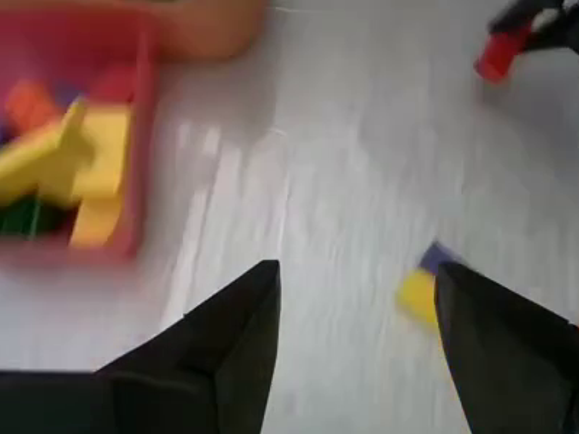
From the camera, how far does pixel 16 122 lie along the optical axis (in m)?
0.350

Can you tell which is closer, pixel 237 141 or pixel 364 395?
pixel 364 395

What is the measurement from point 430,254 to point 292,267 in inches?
3.95

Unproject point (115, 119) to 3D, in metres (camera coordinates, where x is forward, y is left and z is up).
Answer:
(0.312, 0.115, 0.064)

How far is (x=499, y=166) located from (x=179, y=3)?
0.280m

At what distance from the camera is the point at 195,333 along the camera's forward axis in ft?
0.238

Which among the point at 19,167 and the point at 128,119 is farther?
the point at 128,119

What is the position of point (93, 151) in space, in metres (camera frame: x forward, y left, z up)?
(0.301, 0.125, 0.042)

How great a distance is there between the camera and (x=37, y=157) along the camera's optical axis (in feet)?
0.925

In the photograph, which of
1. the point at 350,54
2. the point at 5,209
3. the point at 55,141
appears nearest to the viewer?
the point at 55,141

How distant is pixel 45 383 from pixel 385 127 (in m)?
0.379

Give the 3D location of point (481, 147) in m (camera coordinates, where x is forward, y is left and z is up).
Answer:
(0.388, -0.161, 0.059)

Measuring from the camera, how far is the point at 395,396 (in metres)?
0.314

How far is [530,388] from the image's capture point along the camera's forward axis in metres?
0.067

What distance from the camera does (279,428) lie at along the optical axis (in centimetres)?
30.5

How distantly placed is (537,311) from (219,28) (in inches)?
13.52

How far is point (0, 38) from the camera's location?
0.353 m

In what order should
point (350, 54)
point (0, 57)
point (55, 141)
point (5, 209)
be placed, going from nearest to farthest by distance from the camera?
point (55, 141)
point (5, 209)
point (0, 57)
point (350, 54)

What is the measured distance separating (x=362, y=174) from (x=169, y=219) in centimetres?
15.3

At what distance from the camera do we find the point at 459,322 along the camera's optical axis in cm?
9.1

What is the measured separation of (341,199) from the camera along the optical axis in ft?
1.200

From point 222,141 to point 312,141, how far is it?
73 millimetres

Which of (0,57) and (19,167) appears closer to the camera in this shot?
(19,167)
